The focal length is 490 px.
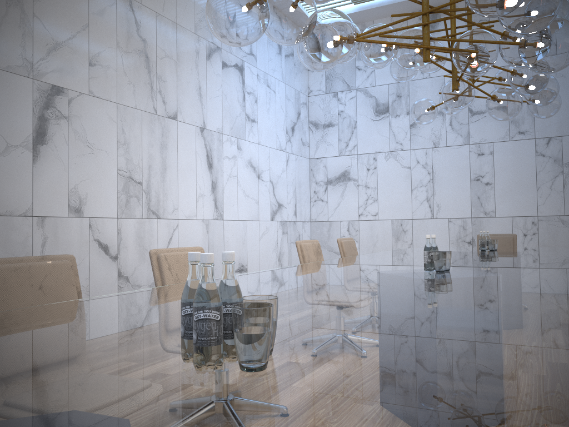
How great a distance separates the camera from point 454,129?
8.52m

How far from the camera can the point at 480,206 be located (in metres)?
8.29

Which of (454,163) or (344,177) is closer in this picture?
(454,163)

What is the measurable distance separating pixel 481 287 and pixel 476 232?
6676mm

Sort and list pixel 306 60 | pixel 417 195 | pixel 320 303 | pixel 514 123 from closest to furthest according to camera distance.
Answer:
pixel 320 303, pixel 306 60, pixel 514 123, pixel 417 195

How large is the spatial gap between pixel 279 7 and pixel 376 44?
1.40 metres

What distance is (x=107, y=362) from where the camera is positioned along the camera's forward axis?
970 mm

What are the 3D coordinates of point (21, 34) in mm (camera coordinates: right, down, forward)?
(-2341, -1593, 4394)

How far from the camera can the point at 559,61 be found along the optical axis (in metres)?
2.45

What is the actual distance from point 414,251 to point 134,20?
4.12m

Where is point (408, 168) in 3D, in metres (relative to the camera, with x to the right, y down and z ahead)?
(2.23, -0.81, 8.88)

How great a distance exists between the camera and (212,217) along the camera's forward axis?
685 centimetres

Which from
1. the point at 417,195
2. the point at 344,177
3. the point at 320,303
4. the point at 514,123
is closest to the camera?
the point at 320,303

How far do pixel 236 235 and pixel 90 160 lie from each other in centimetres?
280

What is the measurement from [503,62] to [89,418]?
351 inches

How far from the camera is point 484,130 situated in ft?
27.2

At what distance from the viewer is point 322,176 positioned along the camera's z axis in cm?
966

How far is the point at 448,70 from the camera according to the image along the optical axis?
3800mm

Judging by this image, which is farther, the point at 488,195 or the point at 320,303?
the point at 488,195

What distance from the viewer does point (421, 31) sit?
3218 mm

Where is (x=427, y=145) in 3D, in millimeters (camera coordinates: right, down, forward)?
(2534, -1195, 8725)

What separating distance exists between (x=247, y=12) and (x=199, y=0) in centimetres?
520

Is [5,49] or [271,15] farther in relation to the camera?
[5,49]
